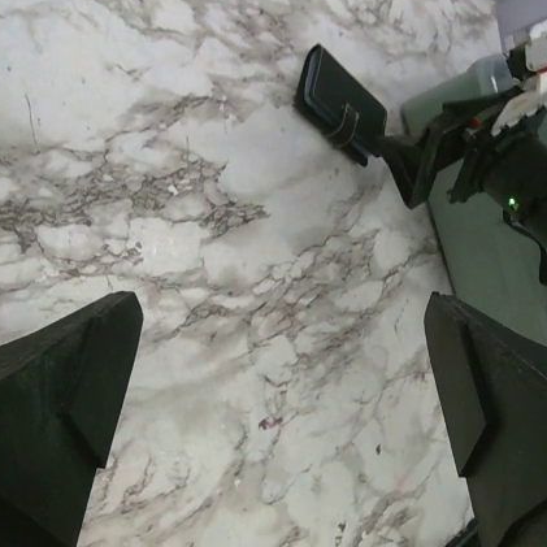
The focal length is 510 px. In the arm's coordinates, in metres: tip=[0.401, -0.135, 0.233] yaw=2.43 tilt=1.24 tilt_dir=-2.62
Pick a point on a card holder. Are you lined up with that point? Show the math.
Card holder: at (330, 98)
Where the gripper would land if lowered straight down: (41, 334)
Error right in the image ≈ 0.217 m
Error up in the image ≈ 0.224 m
Image right, in the arm's axes = (cos(yaw), sin(yaw)) = (cos(2.43), sin(2.43)) = (-0.757, 0.653)
Image up, in the arm's axes = (-sin(yaw), cos(yaw)) = (-0.653, -0.757)
Move = error right * image right + error up * image up = 0.217 * (-0.757, 0.653) + 0.224 * (-0.653, -0.757) = (-0.311, -0.028) m
New position = tip + move = (0.401, -0.135) + (-0.311, -0.028) = (0.090, -0.163) m
Length of the move = sqrt((-0.311)^2 + (-0.028)^2) = 0.312 m
Lined up (within 0.02 m)? 0.312 >= 0.02, so no
